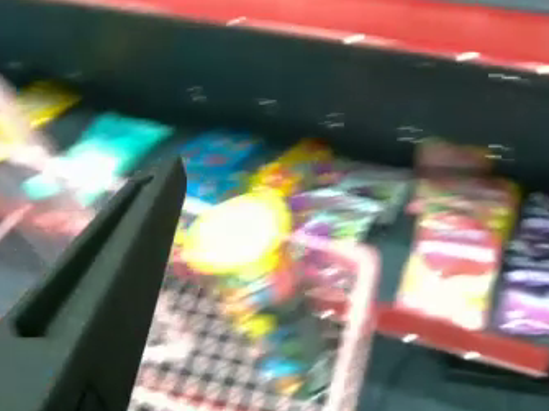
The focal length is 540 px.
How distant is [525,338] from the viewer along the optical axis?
618 millimetres

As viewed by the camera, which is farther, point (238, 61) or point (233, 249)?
point (238, 61)

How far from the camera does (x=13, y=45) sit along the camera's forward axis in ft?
3.604

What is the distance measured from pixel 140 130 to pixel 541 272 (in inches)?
27.26

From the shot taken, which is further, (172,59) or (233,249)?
(172,59)

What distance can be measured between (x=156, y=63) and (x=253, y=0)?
0.547m

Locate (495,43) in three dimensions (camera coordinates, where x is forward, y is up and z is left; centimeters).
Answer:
(38.2, 12.2, -16.6)

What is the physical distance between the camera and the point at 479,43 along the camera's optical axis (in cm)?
38.7

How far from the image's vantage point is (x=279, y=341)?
443 millimetres

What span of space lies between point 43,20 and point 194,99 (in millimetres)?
298

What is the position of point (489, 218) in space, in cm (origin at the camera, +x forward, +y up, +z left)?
(70.9, -1.9, -29.7)

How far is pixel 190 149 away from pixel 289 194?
0.666 feet

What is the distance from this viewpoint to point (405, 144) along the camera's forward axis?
863 millimetres

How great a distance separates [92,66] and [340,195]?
0.559m

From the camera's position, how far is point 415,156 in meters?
0.863

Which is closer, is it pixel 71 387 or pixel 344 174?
pixel 71 387

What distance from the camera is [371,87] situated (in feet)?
2.678

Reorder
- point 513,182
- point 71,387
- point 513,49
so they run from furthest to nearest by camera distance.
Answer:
point 513,182 → point 513,49 → point 71,387

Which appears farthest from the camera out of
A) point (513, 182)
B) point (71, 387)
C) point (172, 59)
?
point (172, 59)

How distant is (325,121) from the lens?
903 millimetres

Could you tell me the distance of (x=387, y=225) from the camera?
30.13 inches

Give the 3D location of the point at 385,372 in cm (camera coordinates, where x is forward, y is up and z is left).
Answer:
(102.3, -32.5, -21.7)

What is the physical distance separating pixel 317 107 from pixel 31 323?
82.8 cm
